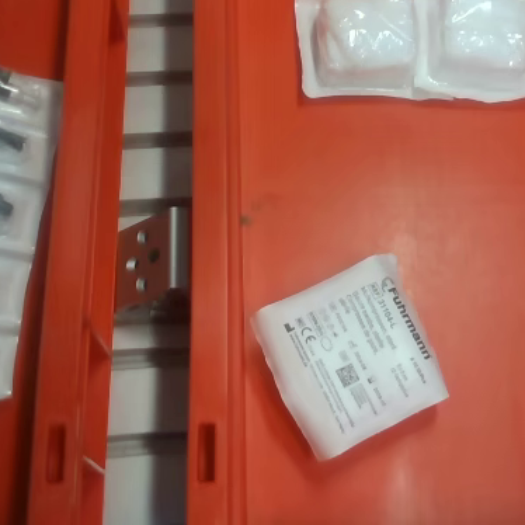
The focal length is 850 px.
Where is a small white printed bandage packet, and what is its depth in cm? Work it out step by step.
Position in the image: (348, 353)
Opposite edges: (317, 283), (385, 427)
Apparent span = sqrt((385 - 317)^2 + (427 - 283)^2) = 159 px
True span ≈ 6.9 cm
Depth = focal length * true span / apparent span = 850 * 6.9 / 159 = 36.9 cm
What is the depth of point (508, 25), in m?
0.466
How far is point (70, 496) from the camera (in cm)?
31.2
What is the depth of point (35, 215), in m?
0.425
